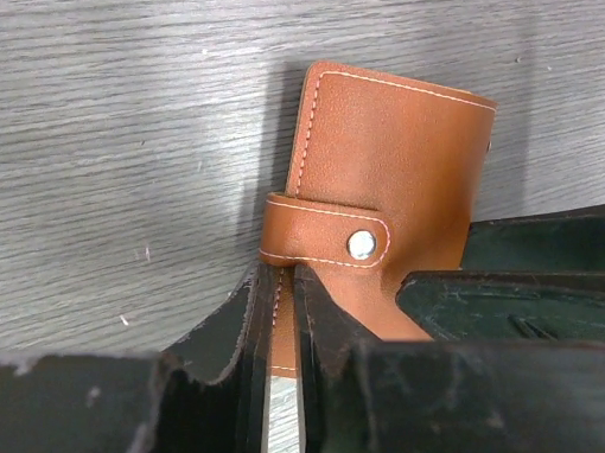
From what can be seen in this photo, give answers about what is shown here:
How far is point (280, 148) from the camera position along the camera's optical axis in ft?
0.497

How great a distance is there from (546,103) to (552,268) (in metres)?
0.075

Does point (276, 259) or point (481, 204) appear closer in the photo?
point (276, 259)

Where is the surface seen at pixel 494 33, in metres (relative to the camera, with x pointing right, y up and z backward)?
(0.073, 0.074, -0.178)

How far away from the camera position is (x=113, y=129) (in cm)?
12.9

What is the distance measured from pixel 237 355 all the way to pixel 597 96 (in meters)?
0.212

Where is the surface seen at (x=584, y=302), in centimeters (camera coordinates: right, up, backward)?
(7.0, -1.9, -11.6)

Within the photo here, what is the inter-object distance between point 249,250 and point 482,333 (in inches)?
3.02

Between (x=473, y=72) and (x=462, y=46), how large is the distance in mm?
11

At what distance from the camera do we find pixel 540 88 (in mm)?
195

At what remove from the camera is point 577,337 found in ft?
0.402

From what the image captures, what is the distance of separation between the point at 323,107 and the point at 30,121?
3.14 inches

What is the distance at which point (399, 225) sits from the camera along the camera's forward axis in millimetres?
154

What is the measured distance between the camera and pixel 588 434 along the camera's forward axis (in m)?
0.031

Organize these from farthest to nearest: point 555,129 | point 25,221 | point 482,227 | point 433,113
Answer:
1. point 555,129
2. point 482,227
3. point 433,113
4. point 25,221

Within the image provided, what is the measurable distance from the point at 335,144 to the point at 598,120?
149 millimetres

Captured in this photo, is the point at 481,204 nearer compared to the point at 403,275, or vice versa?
the point at 403,275

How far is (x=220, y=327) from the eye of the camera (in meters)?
0.093

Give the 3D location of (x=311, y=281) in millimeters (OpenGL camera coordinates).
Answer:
(2, -15, -126)

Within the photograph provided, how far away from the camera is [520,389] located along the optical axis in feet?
0.109

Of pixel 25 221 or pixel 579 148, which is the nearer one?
pixel 25 221

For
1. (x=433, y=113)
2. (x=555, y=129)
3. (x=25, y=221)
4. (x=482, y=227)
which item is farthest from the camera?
(x=555, y=129)

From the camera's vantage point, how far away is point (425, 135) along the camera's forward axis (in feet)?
0.486
